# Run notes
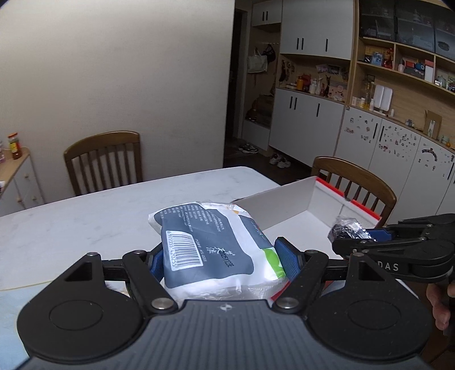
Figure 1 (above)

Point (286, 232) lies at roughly 47 cm from the camera.
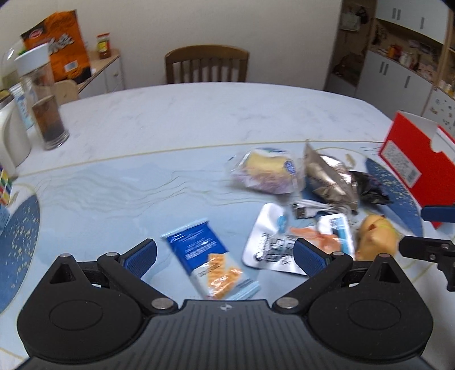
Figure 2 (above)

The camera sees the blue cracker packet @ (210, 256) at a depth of 18 cm.
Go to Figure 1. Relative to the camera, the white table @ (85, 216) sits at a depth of 45 cm.
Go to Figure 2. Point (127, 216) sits 22 cm from the camera.
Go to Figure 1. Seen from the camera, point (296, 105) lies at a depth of 218 cm.
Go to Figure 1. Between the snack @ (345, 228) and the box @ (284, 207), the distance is 29 cm.
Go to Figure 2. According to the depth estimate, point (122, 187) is 25 cm from the camera.
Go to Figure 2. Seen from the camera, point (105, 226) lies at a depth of 20 cm.
